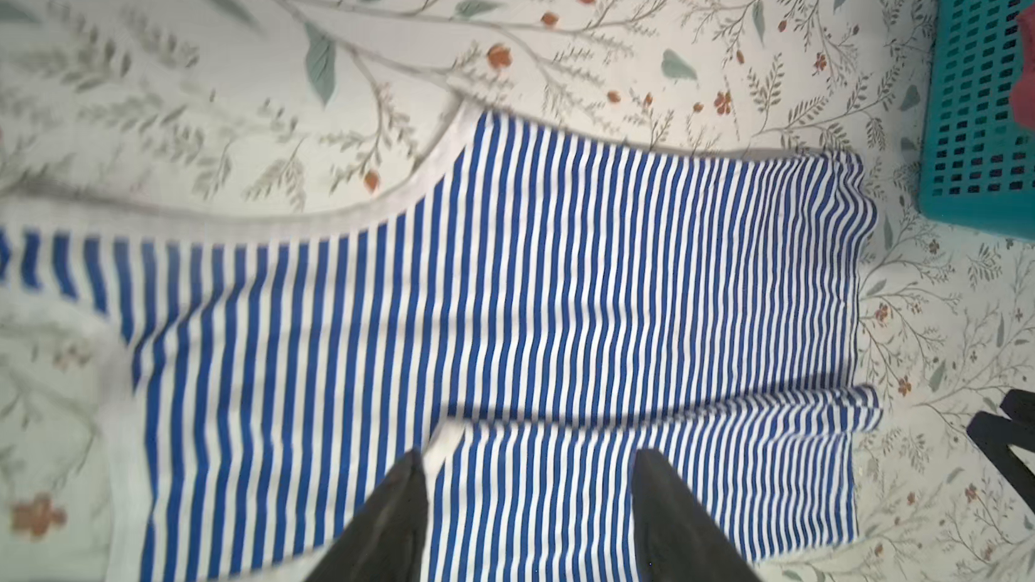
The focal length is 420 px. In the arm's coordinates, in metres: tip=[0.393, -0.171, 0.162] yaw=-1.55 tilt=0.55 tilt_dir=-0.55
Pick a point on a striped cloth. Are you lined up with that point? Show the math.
Striped cloth: at (573, 283)
Spot straight below the gripper: (448, 325)
Gap right in the picture: about 0.078 m
Gap up in the picture: about 0.020 m
Picture right, in the arm's axes = (cos(yaw), sin(yaw)) = (cos(-1.55), sin(-1.55)) = (0.021, -1.000)
Picture up, in the arm's axes = (-sin(yaw), cos(yaw)) = (1.000, 0.021)
Move = gap right * picture right + gap up * picture up = 0.078 * (0.021, -1.000) + 0.020 * (1.000, 0.021) = (0.022, -0.078) m
Target = tip + move = (0.393, -0.171) + (0.022, -0.078) = (0.415, -0.249) m
Distance to move = sqrt(0.022^2 + (-0.078)^2) = 0.081 m
Lined up (within 0.02 m)? 0.081 >= 0.02, so no
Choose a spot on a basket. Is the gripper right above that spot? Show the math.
Basket: at (978, 192)
Spot straight below the gripper: (448, 325)
Gap right in the picture: about 0.414 m
Gap up in the picture: about 0.079 m
Picture right, in the arm's axes = (cos(yaw), sin(yaw)) = (cos(-1.55), sin(-1.55)) = (0.021, -1.000)
Picture up, in the arm's axes = (-sin(yaw), cos(yaw)) = (1.000, 0.021)
Move = gap right * picture right + gap up * picture up = 0.414 * (0.021, -1.000) + 0.079 * (1.000, 0.021) = (0.088, -0.412) m
Target = tip + move = (0.393, -0.171) + (0.088, -0.412) = (0.481, -0.583) m
Distance to move = sqrt(0.088^2 + (-0.412)^2) = 0.421 m
Lined up (within 0.02 m)? 0.421 >= 0.02, so no
